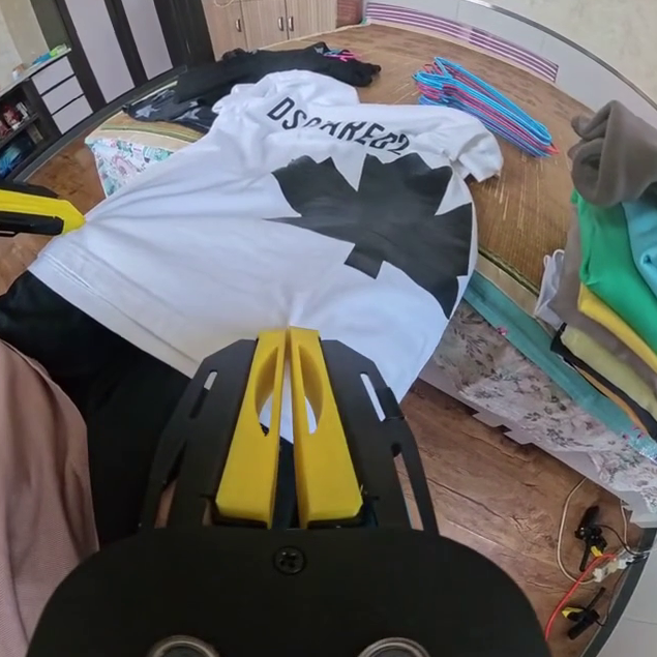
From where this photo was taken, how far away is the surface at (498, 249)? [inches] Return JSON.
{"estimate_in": 15.2}
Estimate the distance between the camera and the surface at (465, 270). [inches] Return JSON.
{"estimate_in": 12.6}
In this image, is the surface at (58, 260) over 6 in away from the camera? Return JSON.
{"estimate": true}
